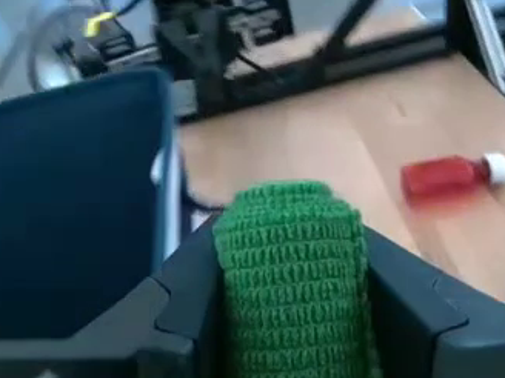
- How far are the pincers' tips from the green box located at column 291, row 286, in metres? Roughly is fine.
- Estimated at 0.03 metres.
